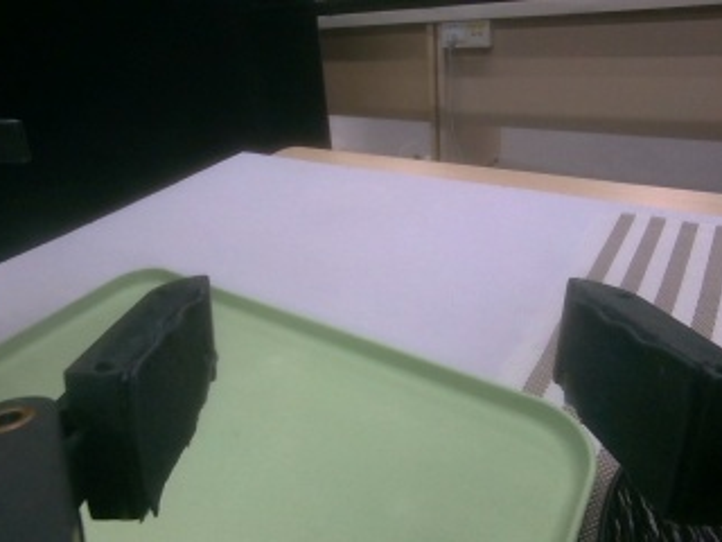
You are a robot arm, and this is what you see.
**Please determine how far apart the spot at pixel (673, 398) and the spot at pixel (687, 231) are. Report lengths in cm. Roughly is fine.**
roughly 40 cm

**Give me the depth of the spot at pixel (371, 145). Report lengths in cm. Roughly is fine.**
roughly 200 cm

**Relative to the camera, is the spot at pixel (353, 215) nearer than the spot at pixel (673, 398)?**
no

